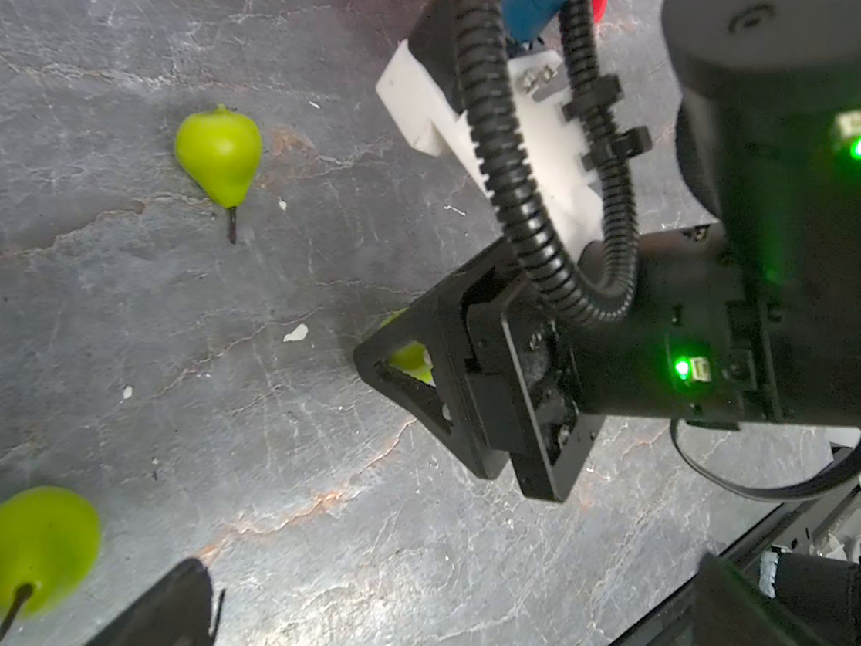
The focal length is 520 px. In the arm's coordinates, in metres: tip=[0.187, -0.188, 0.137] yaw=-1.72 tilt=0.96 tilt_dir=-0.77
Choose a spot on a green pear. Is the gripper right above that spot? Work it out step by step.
Green pear: pixel (221, 144)
Where the gripper would land: (221, 510)
Offset right in the picture ≈ -0.021 m
Offset up in the picture ≈ 0.122 m
Picture right, in the arm's axes = (cos(yaw), sin(yaw)) = (cos(-1.72), sin(-1.72)) = (-0.149, -0.989)
Picture up, in the arm's axes = (-sin(yaw), cos(yaw)) = (0.989, -0.149)
Move = offset right * picture right + offset up * picture up = -0.021 * (-0.149, -0.989) + 0.122 * (0.989, -0.149) = (0.124, 0.003) m
New position = tip + move = (0.187, -0.188) + (0.124, 0.003) = (0.311, -0.185) m
Length of the move = sqrt(0.124^2 + 0.003^2) = 0.124 m
Lined up (within 0.02 m)? 0.124 >= 0.02, so no
